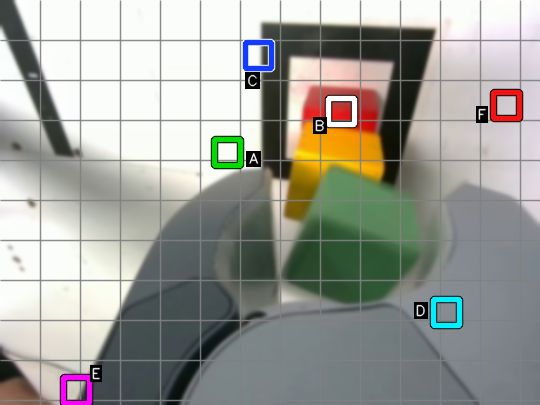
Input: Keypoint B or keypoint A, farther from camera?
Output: keypoint A
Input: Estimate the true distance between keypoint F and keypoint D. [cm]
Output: 18.6
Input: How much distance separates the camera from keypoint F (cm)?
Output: 19.1
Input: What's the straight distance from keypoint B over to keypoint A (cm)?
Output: 10.4
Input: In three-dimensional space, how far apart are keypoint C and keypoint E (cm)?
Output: 68.8
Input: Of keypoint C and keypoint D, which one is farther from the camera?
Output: keypoint C
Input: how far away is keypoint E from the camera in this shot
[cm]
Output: 60.5
